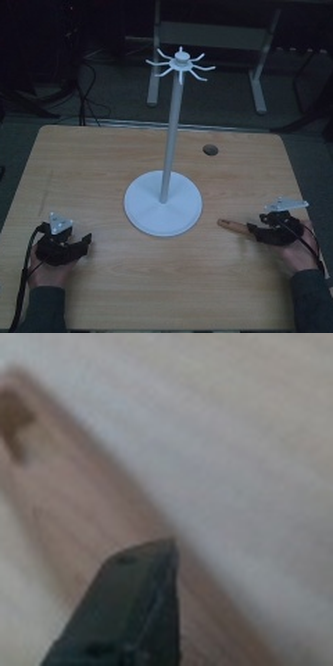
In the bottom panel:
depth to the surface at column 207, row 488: 15.5 centimetres
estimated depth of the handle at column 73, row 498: 15.5 centimetres
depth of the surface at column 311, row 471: 15.6 centimetres
